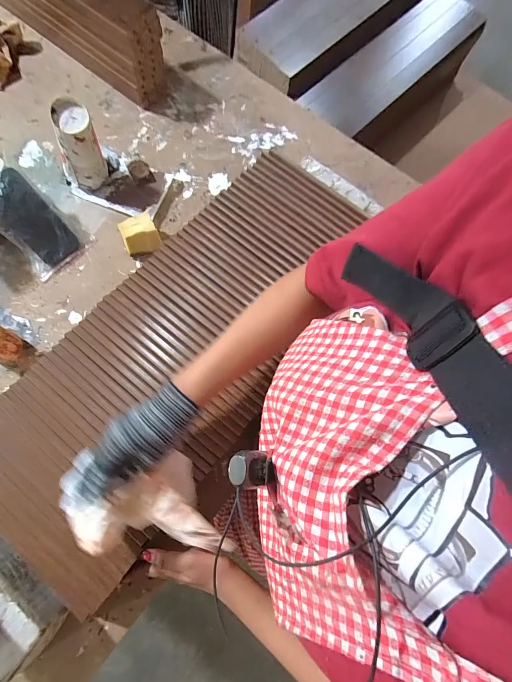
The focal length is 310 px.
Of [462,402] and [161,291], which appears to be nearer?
[462,402]

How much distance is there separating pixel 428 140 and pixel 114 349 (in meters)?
2.30

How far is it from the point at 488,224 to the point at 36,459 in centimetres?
50.7

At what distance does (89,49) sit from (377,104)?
138.3 centimetres

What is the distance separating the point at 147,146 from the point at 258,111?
0.881 feet

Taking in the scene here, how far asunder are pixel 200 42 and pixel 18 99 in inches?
17.49

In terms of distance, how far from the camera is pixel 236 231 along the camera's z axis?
0.54 meters

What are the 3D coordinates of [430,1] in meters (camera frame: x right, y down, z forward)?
(0.904, -1.797, 2.082)

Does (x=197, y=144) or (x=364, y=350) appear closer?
(x=364, y=350)

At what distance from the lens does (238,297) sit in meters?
0.49

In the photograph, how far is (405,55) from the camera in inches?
72.73

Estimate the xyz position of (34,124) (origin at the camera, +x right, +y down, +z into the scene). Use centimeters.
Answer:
(-51.2, -48.0, 71.1)

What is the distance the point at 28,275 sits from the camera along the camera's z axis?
1.908 feet

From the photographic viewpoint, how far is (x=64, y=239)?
1.954 feet

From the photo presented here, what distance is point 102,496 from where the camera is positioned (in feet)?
0.95

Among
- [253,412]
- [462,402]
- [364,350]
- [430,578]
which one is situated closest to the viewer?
[430,578]

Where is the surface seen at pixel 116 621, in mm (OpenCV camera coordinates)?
(-217, 434, 387)

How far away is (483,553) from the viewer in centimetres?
14.0

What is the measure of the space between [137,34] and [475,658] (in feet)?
3.06

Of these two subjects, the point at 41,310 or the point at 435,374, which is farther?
the point at 41,310

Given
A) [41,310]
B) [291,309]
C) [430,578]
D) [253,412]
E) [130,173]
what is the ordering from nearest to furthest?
1. [430,578]
2. [291,309]
3. [253,412]
4. [41,310]
5. [130,173]

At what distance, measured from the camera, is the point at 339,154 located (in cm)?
77.8

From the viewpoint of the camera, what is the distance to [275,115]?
786mm
